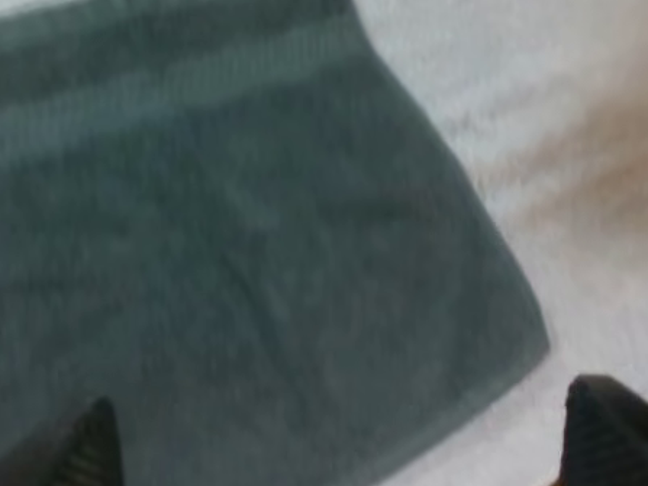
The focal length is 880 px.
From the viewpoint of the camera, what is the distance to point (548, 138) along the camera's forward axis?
545 mm

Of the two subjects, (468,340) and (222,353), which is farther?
(468,340)

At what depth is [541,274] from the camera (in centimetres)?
51.1

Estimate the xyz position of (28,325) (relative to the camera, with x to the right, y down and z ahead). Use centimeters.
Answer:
(-12.7, 3.5, 37.9)

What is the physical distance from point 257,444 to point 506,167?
0.23 m

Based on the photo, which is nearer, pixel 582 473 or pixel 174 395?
pixel 582 473

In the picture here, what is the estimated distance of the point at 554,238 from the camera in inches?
20.60

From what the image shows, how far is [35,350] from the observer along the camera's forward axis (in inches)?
14.85

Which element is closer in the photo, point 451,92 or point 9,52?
point 9,52

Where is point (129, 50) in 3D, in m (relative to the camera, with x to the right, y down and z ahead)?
(-0.097, -0.096, 0.438)

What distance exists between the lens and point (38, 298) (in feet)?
1.26

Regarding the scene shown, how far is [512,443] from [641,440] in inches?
15.84

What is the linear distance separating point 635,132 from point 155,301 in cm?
34.3

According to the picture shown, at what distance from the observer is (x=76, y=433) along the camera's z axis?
9.1 centimetres

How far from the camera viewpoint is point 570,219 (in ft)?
1.75

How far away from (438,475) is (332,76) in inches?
8.60

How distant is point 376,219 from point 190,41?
0.14 metres

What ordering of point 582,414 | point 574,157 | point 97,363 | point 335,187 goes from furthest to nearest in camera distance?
point 574,157
point 335,187
point 97,363
point 582,414

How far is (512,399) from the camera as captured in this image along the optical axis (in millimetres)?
478

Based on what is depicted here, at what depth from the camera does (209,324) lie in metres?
0.41

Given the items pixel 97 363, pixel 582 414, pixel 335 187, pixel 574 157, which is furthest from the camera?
pixel 574 157

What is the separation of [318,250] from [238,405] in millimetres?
90

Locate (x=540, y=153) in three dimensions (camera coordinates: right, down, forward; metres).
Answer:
(0.131, -0.055, 0.538)
